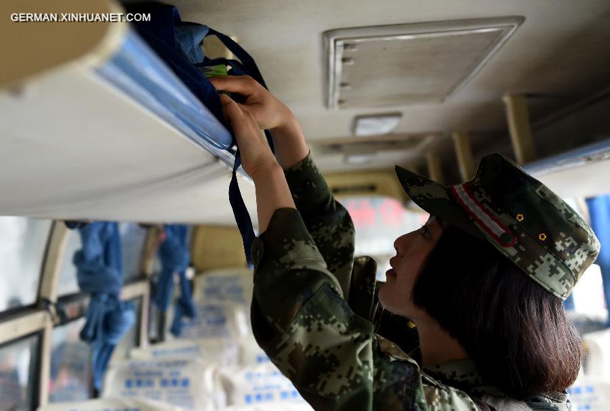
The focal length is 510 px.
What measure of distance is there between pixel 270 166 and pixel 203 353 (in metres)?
3.09

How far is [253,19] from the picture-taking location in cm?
158

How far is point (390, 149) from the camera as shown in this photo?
14.5 ft

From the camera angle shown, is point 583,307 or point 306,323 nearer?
point 306,323

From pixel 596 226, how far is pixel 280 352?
163 inches

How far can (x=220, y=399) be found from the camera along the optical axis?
10.6 feet

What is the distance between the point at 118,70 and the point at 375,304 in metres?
1.44

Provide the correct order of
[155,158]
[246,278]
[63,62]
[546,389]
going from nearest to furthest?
[63,62], [155,158], [546,389], [246,278]

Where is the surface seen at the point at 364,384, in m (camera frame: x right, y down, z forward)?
(0.12, 0.37, 1.06)

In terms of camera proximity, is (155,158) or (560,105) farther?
(560,105)

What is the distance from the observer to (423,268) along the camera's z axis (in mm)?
1436

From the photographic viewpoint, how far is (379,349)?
118 centimetres

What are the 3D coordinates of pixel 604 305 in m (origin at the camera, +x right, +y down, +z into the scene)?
(2.64, 0.88, 4.49)

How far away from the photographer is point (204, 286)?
5.73 m

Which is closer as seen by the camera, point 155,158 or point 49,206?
point 155,158

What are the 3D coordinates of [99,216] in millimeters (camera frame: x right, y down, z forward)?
(-899, 48, 2234)

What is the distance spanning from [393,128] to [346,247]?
1.88 meters

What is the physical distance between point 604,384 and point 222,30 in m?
3.08

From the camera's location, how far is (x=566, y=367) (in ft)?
4.58

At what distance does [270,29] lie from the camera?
5.48 ft

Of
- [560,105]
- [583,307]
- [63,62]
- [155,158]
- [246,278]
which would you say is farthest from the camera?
[246,278]

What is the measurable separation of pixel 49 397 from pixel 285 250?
2663 millimetres

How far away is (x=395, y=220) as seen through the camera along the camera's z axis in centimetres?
634
